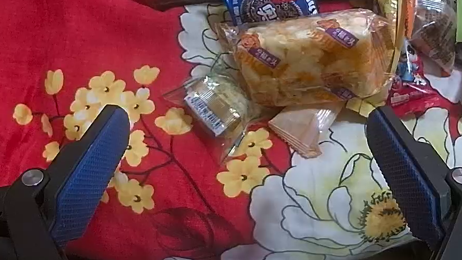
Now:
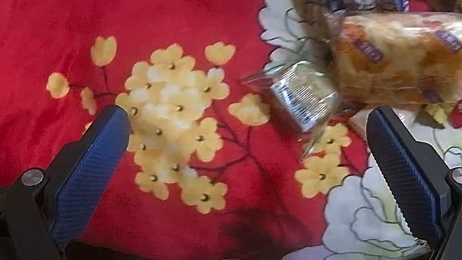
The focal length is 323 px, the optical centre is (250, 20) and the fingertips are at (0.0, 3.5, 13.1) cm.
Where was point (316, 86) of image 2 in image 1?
[225, 95]
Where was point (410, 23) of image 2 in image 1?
[306, 26]
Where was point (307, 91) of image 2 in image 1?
[217, 100]
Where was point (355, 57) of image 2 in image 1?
[254, 64]
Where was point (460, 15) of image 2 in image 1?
[365, 11]
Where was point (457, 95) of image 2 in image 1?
[371, 88]
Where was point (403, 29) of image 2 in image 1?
[297, 32]
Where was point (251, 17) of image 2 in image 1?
[171, 41]
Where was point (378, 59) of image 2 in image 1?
[275, 63]
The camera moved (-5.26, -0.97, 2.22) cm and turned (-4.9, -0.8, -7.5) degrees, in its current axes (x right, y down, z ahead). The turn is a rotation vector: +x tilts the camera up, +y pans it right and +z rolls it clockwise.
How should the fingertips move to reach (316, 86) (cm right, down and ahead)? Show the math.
Same point in image 1: (225, 95)
Lens distortion: small
With the camera's turn undone = (225, 95) rotated by (4.9, 0.8, 7.5) degrees = (222, 63)
Shift in x = 222 - 316 = -94 px
Pixels from centre = 222 - 250 = -28 px
Depth = (focal length * move right - pixels from centre * move ahead) / shift = (323 * (-5.26) - (-28) * 2.22) / (-94) = (-1698.98 - (-62.16)) / (-94) = -1636.82 / (-94) = 17.4 cm
Right of the camera ≈ 3.6 cm
Down from the camera ≈ 3.7 cm
From the fingertips = (right, down, depth) - fingertips = (3.6, 3.7, 17.4) - (0.0, 3.5, 13.1) = (3.6, 0.2, 4.3) cm
Between the fingers? no
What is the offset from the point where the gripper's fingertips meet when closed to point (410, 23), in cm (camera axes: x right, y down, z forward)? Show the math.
Same point in image 1: (306, 26)
Lens distortion: too large to triangulate
Depth ≈ 15.8 cm
Right of the camera ≈ 8.6 cm
Down from the camera ≈ 0.2 cm
From the fingertips = (right, down, depth) - fingertips = (8.6, 0.2, 15.8) - (0.0, 3.5, 13.1) = (8.6, -3.3, 2.7) cm
Between the fingers? no
